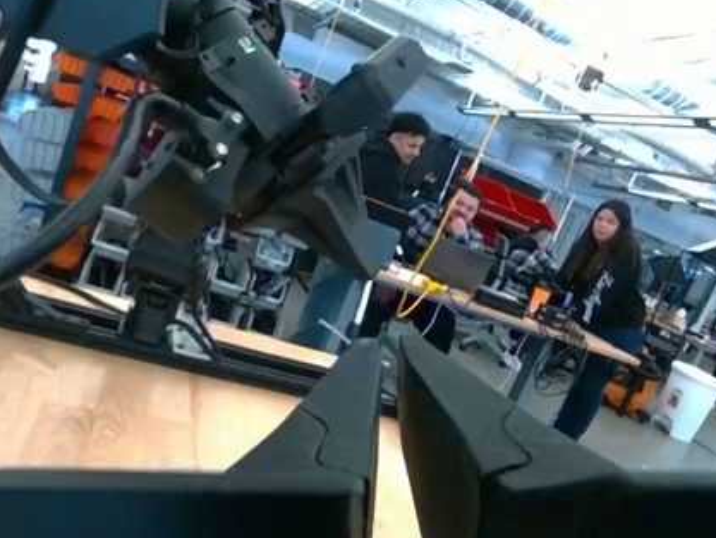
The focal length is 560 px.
Q1. Please report the distance between the lens and the spot at <646, 4>. In m, please. Round it.
A1. 3.9 meters

Q2. Please report the distance between the lens and the spot at <36, 140>. In m, please. Round it.
A2. 2.2 meters

Q3. Please report the distance between the lens and the spot at <285, 291>. In m, please. Round it.
A3. 2.2 meters

Q4. Please report the distance between the lens and the spot at <268, 313>. In m, please. Round it.
A4. 2.2 meters

